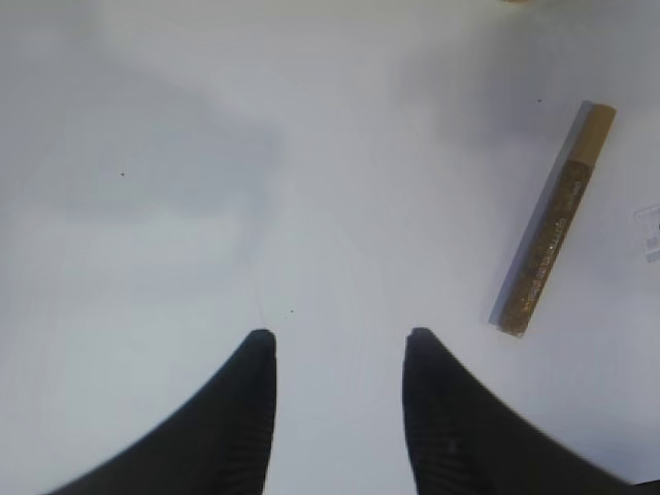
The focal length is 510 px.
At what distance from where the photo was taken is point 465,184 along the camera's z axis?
27.5cm

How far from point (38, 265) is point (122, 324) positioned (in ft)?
0.171

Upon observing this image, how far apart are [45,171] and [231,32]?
0.119m

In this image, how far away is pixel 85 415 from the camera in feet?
0.905

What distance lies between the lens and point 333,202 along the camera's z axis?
0.893 ft

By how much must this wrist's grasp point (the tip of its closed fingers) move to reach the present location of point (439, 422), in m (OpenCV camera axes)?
(0.017, 0.001, -0.033)

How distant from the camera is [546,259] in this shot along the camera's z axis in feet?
0.885

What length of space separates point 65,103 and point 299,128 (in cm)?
11.9

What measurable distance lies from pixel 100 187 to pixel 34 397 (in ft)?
0.389

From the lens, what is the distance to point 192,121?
0.264 meters

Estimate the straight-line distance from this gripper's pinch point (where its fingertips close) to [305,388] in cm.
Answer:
17.1

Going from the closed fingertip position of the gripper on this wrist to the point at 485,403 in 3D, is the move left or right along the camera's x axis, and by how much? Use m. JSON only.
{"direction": "right", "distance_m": 0.024}

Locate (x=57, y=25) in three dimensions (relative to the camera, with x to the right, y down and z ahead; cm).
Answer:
(-13.6, -10.3, 25.5)

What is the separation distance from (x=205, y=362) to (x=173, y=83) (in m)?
0.149

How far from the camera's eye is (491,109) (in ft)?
0.892

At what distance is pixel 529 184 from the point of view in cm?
27.7

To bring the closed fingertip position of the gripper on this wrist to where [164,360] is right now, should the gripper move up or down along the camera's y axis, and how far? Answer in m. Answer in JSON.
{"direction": "down", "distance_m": 0.038}

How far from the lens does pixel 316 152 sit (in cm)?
26.9

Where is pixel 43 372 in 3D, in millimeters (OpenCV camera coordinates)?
(-152, 75, 272)

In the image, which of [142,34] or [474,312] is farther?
[474,312]

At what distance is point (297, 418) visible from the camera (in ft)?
0.928

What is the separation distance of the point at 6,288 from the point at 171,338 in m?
0.088

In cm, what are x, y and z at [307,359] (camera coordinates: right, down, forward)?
(-1.2, 7.1, 28.0)
